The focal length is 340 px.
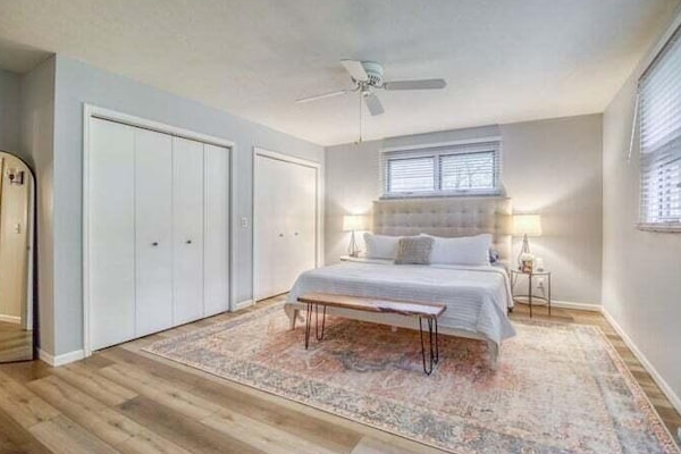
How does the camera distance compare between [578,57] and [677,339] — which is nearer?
[677,339]

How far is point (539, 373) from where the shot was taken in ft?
8.44

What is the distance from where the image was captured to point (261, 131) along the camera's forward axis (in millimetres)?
4812

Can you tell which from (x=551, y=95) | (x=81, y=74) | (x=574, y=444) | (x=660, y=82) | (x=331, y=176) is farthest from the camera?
(x=331, y=176)

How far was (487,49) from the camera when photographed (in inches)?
106

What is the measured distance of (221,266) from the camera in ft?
14.1

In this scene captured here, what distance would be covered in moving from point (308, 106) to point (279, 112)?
1.50 ft

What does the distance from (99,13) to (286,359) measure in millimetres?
2811

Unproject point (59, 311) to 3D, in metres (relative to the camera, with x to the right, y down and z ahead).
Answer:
(-2.31, 0.70, 2.82)

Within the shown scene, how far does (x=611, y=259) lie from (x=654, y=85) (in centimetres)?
200

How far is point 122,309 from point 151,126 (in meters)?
1.81

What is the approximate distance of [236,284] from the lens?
4442 mm

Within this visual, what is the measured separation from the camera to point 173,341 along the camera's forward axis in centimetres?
332

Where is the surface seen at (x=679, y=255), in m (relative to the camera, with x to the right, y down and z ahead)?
(2.11, 0.18, 2.15)

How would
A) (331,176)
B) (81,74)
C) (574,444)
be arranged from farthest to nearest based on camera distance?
(331,176), (81,74), (574,444)

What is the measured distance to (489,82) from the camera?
3337 millimetres

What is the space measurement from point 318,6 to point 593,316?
447cm

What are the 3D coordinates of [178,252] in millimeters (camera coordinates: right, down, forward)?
(-1794, 285, 3805)

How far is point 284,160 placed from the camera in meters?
5.24

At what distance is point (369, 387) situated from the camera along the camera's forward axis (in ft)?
7.86

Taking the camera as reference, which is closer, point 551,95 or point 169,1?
point 169,1

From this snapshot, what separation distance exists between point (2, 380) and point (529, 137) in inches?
234

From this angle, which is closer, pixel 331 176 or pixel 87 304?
pixel 87 304
